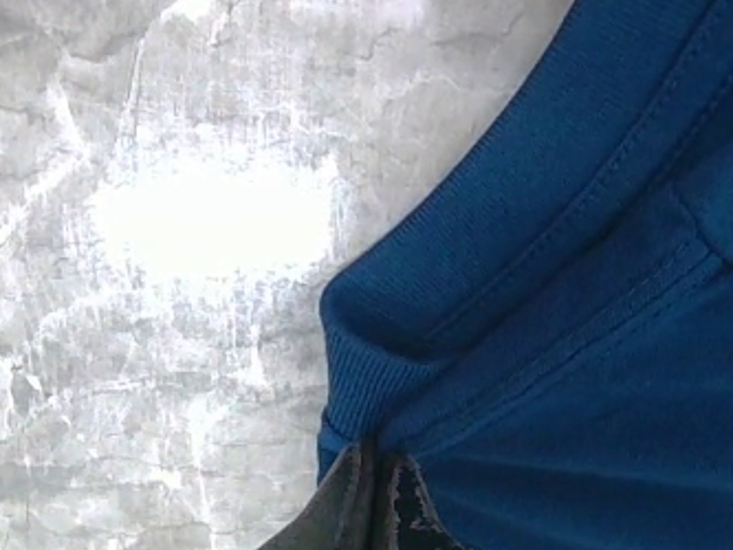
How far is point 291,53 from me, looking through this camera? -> Around 13.7cm.
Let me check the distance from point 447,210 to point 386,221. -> Roughly 1.0cm.
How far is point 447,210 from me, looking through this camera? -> Somewhere near 14.3cm.
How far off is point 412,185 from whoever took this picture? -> Maybe 14.2cm.
